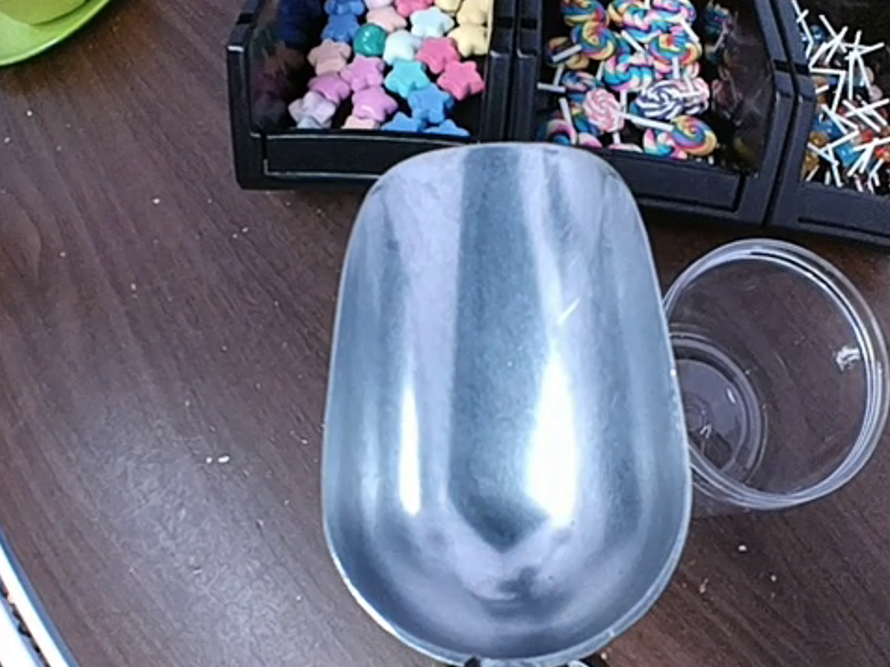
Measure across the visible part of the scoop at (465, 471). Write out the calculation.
True size ≈ 5.7 cm
Opposite edges: (323, 471), (689, 471)
Apparent size = 689 − 323 = 366 px
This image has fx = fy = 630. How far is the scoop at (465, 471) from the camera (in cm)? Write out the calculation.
Depth = focal length × true size ÷ apparent size = 630 × 5.7 ÷ 366 = 9.8 cm
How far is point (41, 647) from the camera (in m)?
0.22
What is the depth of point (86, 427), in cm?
25.7
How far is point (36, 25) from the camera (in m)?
0.32
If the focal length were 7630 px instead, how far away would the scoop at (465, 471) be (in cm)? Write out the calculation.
Depth = focal length × true size ÷ apparent size = 7630 × 5.7 ÷ 366 = 118.8 cm
